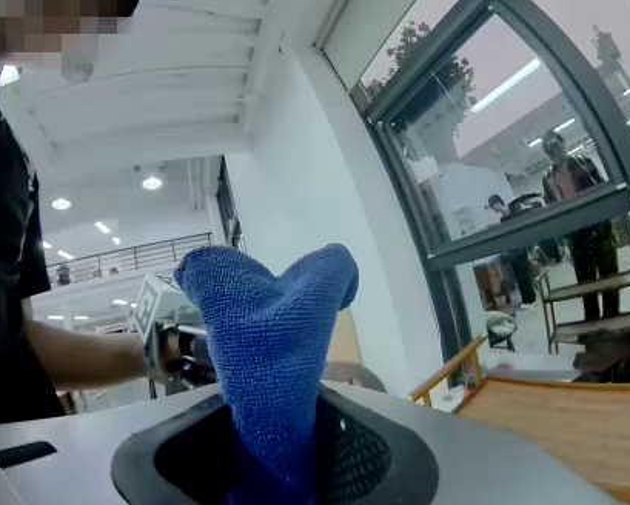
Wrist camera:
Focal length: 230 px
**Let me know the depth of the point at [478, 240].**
89.5 cm

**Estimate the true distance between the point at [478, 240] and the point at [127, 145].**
265.4 cm

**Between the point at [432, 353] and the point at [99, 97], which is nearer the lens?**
the point at [432, 353]

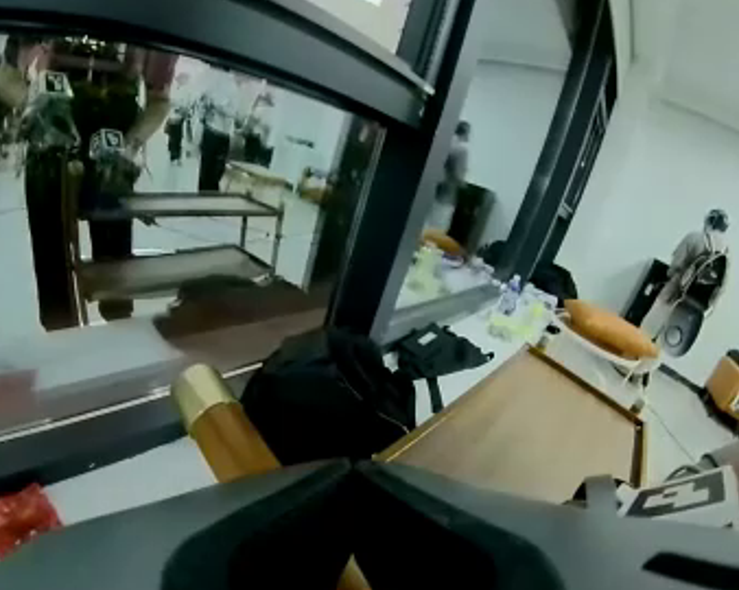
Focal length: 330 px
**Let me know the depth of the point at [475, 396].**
46.8 cm

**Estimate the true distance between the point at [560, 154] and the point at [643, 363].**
140.2 cm

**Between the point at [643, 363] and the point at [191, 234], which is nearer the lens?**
the point at [191, 234]

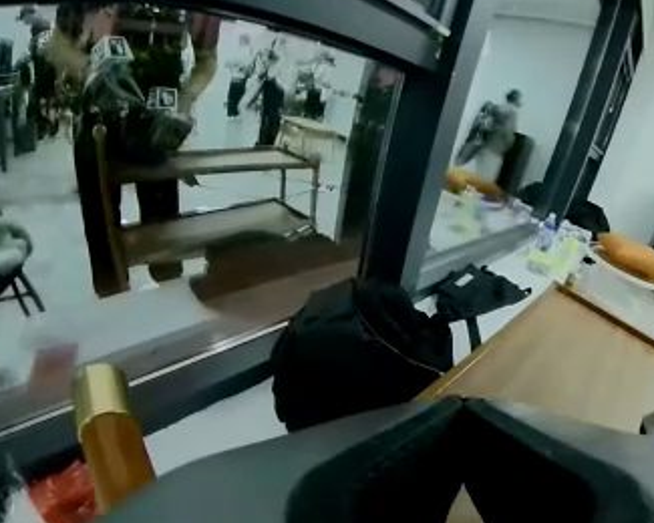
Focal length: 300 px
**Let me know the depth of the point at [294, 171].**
60.4 cm

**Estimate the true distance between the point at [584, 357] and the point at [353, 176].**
58.6 cm

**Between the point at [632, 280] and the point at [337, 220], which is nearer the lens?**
the point at [337, 220]

